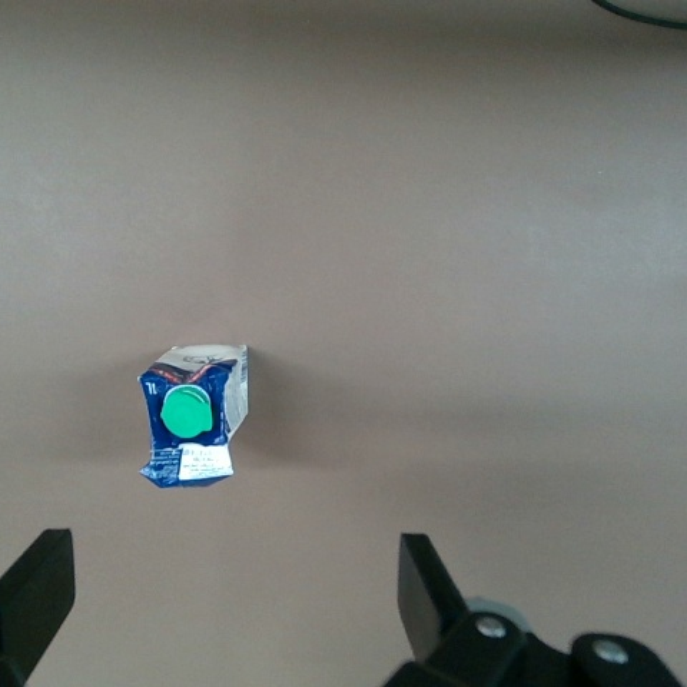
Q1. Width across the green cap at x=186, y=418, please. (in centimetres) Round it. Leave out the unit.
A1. 3

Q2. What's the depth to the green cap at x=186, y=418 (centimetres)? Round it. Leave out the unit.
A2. 36

